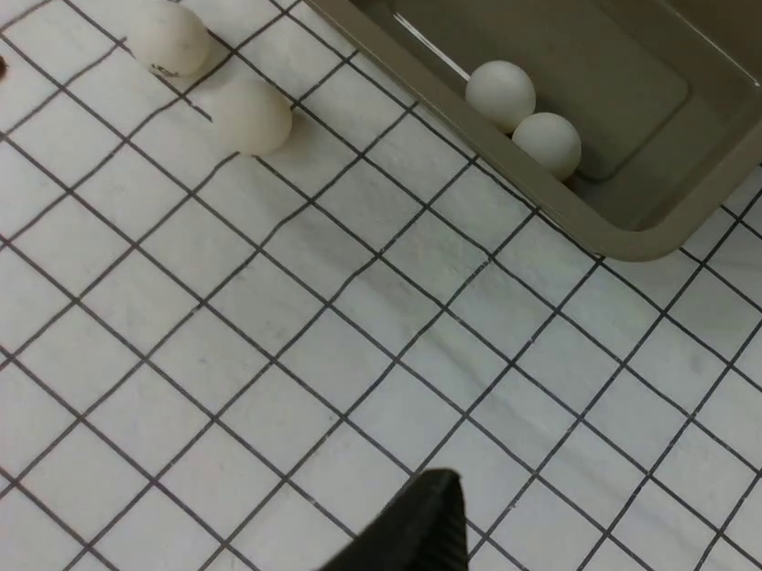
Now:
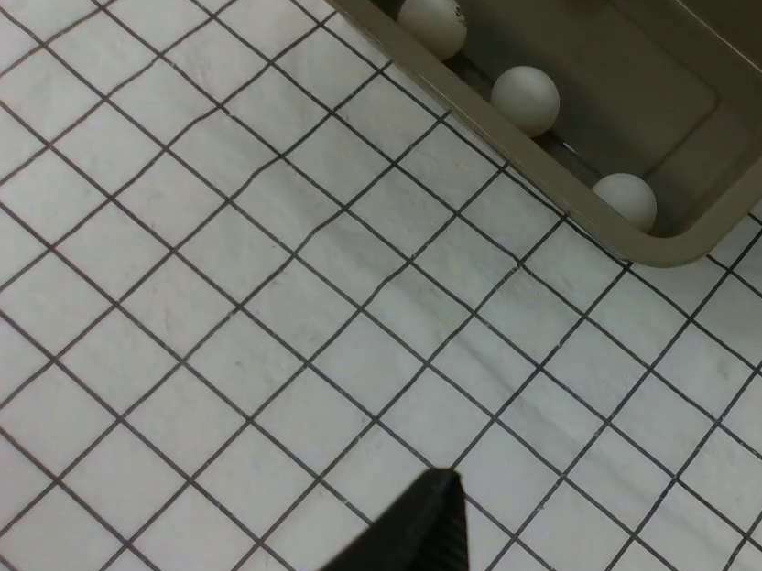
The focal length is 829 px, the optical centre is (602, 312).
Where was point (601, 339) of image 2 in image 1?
[573, 333]
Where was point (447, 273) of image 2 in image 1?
[417, 267]
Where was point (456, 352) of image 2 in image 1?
[426, 348]
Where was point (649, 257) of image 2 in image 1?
[622, 251]
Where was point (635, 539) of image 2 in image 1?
[607, 537]
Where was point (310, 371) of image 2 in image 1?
[277, 368]
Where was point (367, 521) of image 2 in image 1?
[338, 521]
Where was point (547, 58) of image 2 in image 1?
[517, 49]
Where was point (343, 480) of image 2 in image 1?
[311, 480]
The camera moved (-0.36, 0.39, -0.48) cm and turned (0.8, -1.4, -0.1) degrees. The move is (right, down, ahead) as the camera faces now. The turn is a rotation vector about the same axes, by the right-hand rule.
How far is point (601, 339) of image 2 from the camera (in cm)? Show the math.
Same point in image 1: (573, 333)
Lens distortion: small
Corrected for the turn = (573, 333) rotated by (-0.8, 1.4, 0.1) degrees = (593, 345)
Disparity in x = 593 - 601 = -8 px, too small to triangulate
Estimated depth: about 46.8 cm
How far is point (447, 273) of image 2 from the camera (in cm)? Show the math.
Same point in image 1: (417, 267)
Lens distortion: small
Corrected for the turn = (417, 267) rotated by (-0.8, 1.4, 0.1) degrees = (438, 278)
Disparity in x = 438 - 447 = -9 px, too small to triangulate
Estimated depth: about 46.9 cm
